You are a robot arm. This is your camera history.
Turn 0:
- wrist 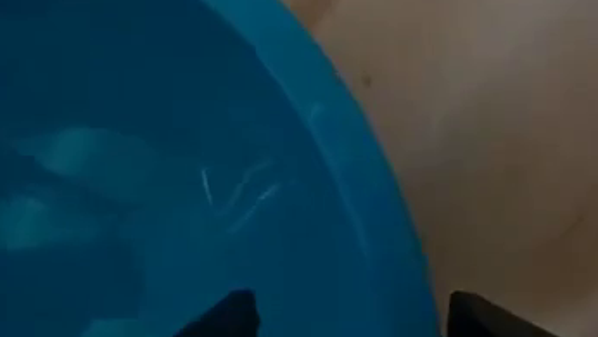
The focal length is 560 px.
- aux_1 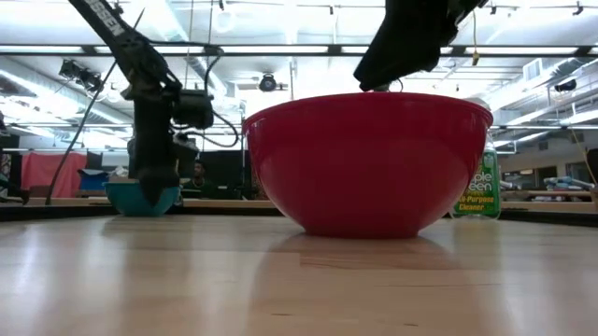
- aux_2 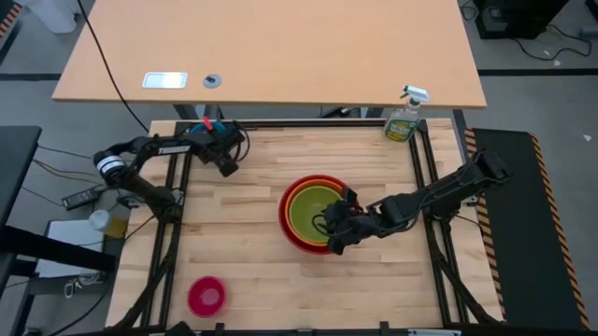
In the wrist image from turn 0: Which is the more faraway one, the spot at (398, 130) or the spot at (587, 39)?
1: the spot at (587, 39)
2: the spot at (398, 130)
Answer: 2: the spot at (398, 130)
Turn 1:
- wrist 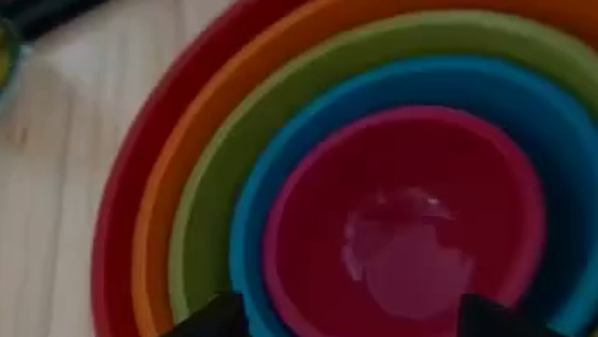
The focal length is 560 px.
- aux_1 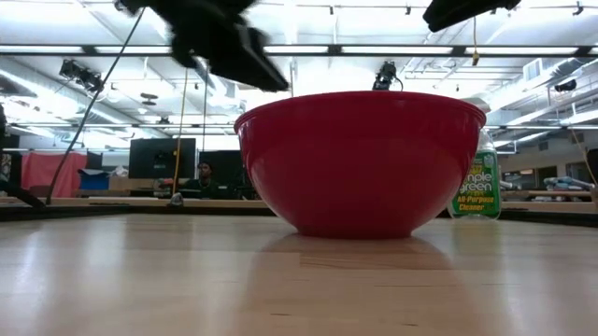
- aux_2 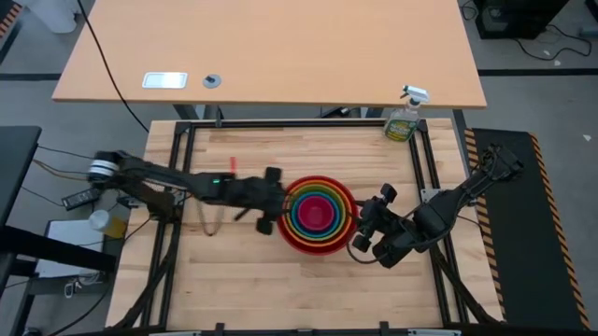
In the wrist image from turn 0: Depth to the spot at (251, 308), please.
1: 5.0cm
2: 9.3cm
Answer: 2: 9.3cm
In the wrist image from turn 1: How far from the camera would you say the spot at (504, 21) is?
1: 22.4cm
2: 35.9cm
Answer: 1: 22.4cm
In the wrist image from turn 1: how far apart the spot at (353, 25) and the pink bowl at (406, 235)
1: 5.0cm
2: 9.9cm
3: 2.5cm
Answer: 2: 9.9cm
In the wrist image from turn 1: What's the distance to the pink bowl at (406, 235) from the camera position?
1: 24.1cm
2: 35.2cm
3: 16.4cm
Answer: 1: 24.1cm
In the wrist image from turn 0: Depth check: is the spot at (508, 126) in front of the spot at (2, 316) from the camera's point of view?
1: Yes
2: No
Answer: 1: Yes
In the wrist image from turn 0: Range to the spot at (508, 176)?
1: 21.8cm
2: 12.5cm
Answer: 2: 12.5cm
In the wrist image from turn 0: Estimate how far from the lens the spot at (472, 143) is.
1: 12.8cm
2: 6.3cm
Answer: 1: 12.8cm
